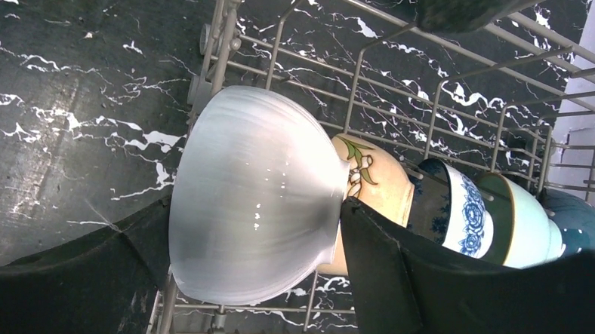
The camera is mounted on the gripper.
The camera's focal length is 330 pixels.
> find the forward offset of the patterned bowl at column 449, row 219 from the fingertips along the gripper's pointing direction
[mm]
About 42mm.
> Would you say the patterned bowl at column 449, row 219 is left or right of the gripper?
Right.
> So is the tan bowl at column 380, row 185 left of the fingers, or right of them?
Right.
